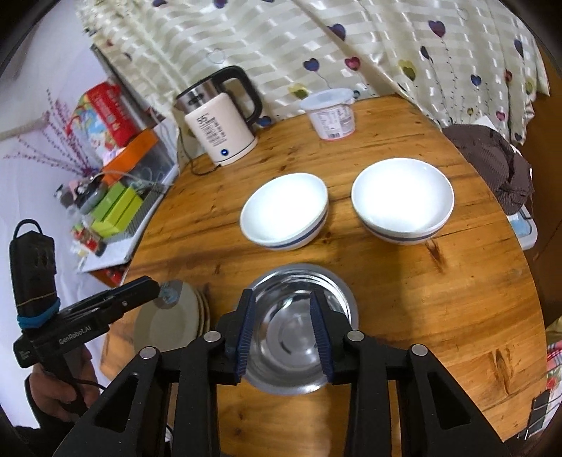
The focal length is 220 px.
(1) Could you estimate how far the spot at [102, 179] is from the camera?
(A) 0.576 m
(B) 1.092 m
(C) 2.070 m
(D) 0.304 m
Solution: (A)
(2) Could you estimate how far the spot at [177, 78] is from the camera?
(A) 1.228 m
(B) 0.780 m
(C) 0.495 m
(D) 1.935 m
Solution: (C)
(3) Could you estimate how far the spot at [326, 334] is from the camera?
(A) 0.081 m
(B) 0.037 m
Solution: (A)
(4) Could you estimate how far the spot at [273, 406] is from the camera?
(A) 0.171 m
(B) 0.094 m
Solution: (A)
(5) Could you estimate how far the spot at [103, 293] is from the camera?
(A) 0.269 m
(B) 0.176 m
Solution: (B)
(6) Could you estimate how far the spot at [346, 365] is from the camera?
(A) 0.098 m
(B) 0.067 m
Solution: (B)
